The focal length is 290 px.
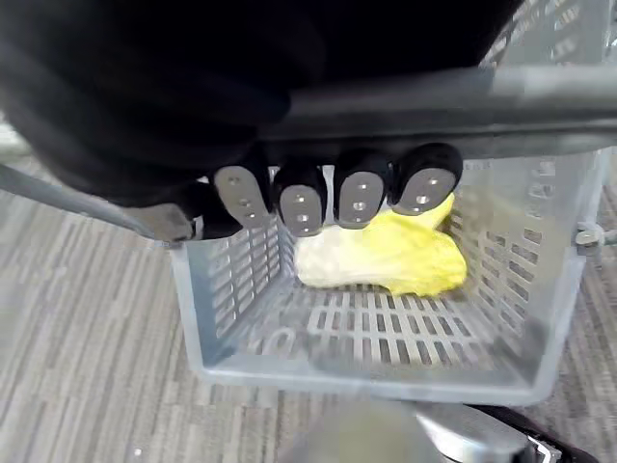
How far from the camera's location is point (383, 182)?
7.9 cm

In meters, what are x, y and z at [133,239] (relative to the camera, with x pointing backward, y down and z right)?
(-0.898, -0.008, -0.517)

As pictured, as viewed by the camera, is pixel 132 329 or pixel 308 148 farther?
pixel 132 329

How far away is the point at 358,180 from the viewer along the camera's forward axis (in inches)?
3.08

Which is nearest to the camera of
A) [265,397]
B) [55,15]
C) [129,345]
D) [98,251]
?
[55,15]

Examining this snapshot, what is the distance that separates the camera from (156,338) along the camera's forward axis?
699 mm

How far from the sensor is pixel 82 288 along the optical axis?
0.87 metres

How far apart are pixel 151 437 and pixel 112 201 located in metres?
0.71

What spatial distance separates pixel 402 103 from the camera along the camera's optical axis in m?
0.06

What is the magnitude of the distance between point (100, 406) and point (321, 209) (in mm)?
833

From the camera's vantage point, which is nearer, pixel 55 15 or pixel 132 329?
pixel 55 15

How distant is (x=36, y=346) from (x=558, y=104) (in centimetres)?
115.0

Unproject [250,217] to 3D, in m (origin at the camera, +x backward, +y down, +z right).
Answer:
(-0.095, -0.008, -0.017)

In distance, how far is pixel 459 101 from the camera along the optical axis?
61 millimetres

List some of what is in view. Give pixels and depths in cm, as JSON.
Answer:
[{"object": "handle", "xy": [541, 101], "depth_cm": 6.4}]

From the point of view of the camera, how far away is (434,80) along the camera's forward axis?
0.06 meters

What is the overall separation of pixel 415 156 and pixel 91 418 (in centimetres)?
88.1

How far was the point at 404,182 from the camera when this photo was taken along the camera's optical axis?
0.266ft
